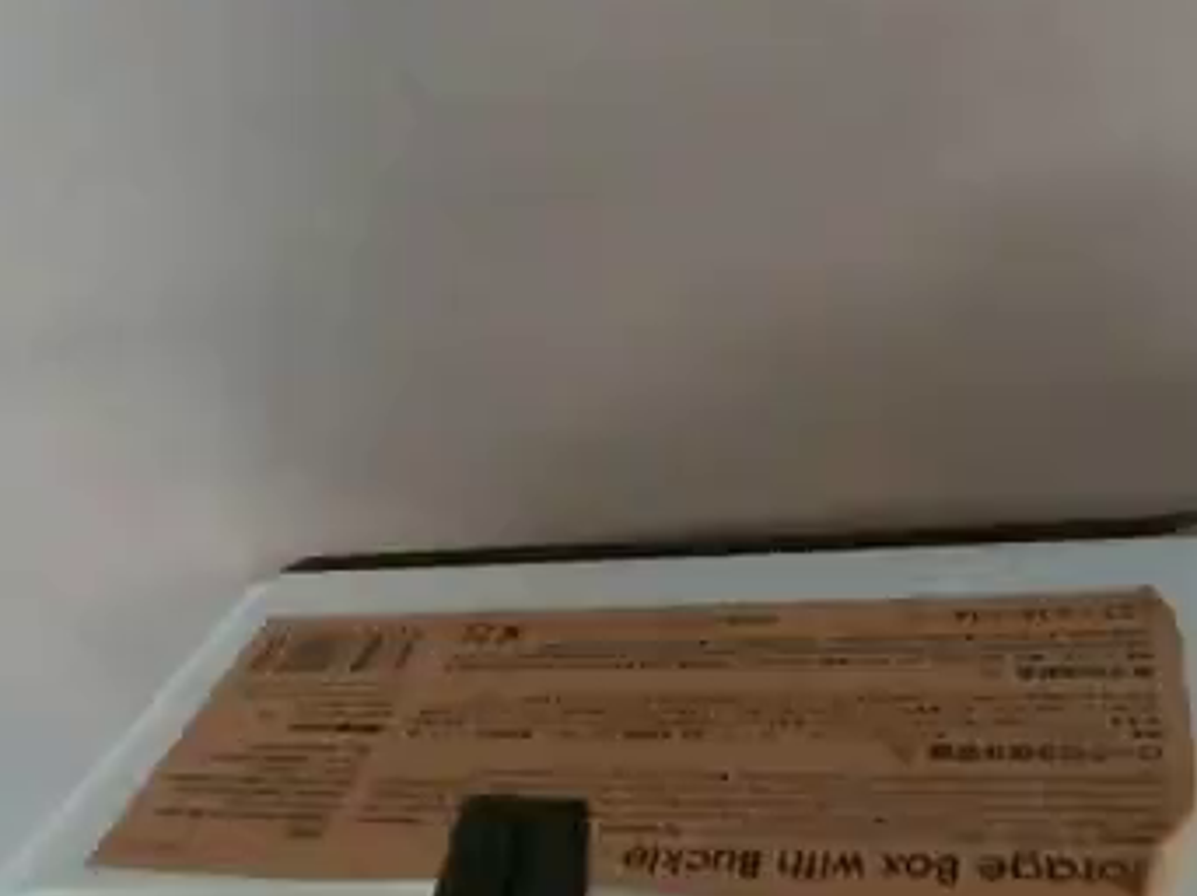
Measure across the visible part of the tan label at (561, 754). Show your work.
True size ≈ 15.3 cm
Edge pixels: (169, 754), (1191, 754)
Size in pixels = 1191 - 169 = 1022 px
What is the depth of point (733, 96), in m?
0.198
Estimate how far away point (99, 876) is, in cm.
19.4
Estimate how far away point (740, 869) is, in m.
0.169
